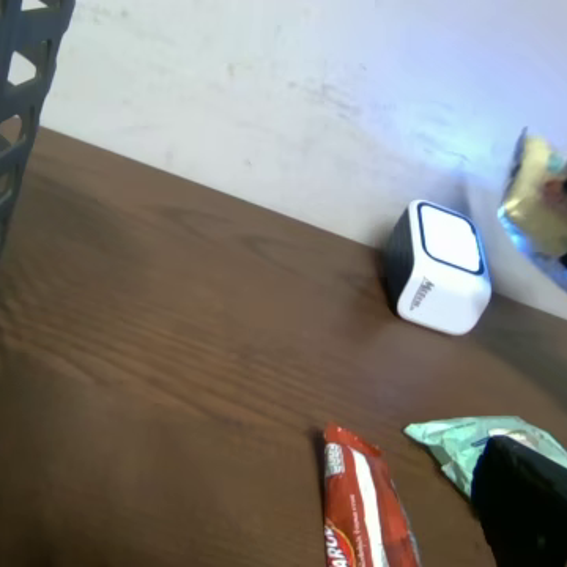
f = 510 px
**Which side would I find the pale green packet on relative to my fingers, left or right? Reply in plain English.**
From what I can see, right.

**With 0.1 m more along my pointing direction, would I still be short of the pale green packet?**
Yes

